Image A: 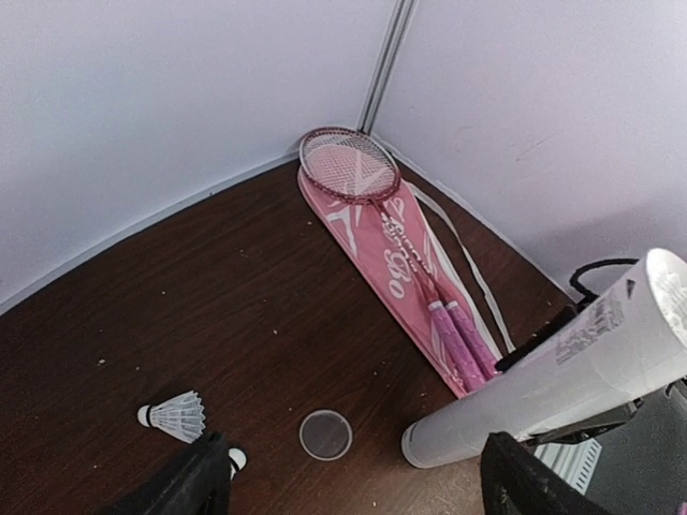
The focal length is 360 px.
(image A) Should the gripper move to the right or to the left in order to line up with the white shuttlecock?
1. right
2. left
2. left
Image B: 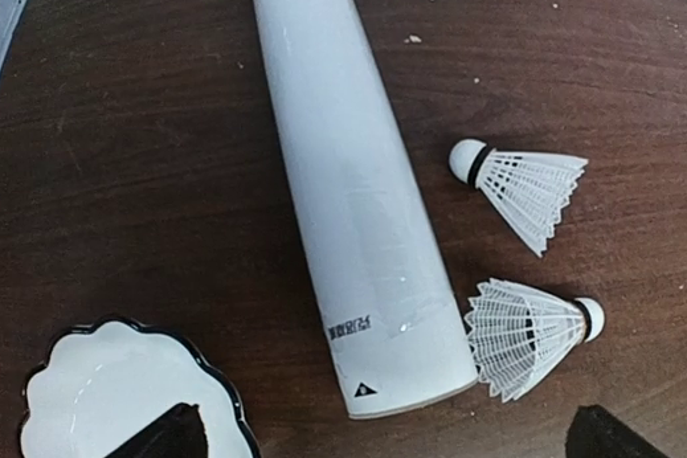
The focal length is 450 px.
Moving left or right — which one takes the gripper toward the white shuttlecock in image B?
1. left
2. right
2. right
